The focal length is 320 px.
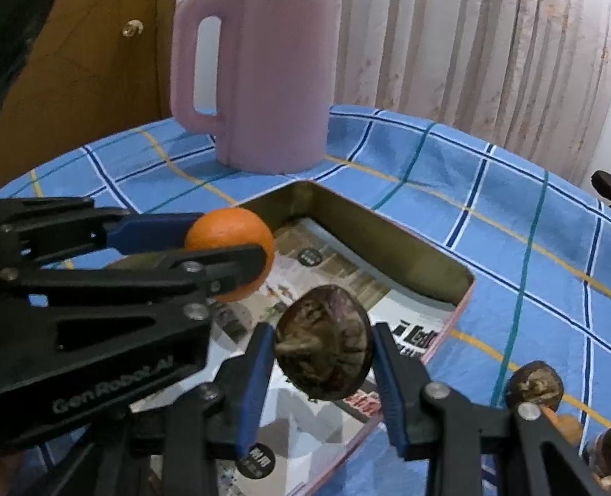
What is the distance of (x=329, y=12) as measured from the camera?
251mm

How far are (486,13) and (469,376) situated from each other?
4.478ft

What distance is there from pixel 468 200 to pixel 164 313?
316 mm

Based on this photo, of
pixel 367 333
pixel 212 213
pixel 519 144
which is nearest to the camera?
pixel 367 333

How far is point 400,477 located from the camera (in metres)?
0.114

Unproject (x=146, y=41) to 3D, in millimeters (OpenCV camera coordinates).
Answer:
(-486, -623, 709)

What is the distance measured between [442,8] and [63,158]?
47.20 inches

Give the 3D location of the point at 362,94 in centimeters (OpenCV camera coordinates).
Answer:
(18.2, -50.2, 92.2)

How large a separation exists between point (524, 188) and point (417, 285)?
0.648 feet

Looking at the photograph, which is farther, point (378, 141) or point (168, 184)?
point (378, 141)

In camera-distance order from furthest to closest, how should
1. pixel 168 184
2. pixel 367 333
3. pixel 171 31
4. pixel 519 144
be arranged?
pixel 519 144 > pixel 171 31 > pixel 168 184 > pixel 367 333

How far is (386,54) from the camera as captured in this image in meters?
0.894

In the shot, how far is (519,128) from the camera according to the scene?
1.227 m

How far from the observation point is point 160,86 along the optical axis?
824 millimetres

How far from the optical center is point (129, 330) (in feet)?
0.211

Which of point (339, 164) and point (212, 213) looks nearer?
point (212, 213)

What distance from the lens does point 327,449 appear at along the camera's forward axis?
12.6cm

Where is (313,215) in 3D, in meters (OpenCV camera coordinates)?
(0.006, -0.026, 0.249)

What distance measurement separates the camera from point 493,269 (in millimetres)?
234

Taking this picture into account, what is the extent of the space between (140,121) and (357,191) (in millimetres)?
874

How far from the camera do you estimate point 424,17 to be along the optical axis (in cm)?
84.9

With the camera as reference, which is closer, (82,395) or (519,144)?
(82,395)
